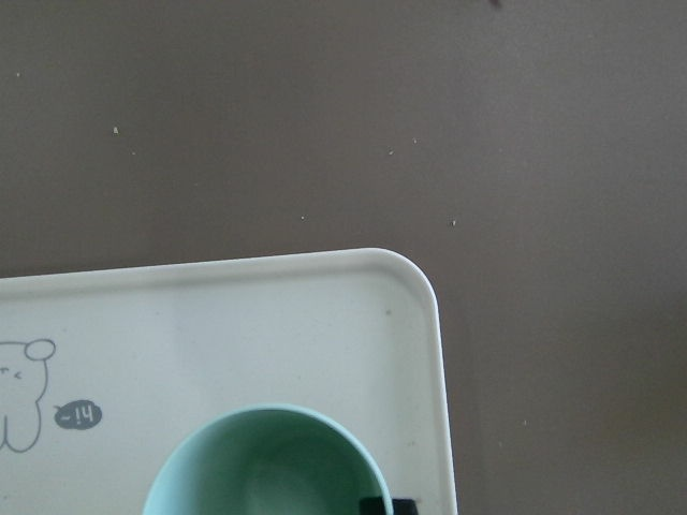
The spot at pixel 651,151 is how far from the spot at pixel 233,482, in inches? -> 10.5 in
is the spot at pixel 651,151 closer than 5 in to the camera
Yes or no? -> no
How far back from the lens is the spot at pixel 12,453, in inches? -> 11.0 in
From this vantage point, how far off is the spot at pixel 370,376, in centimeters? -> 26.5 cm
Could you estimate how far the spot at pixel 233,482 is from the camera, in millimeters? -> 211 mm
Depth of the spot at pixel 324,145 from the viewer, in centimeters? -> 28.7 cm
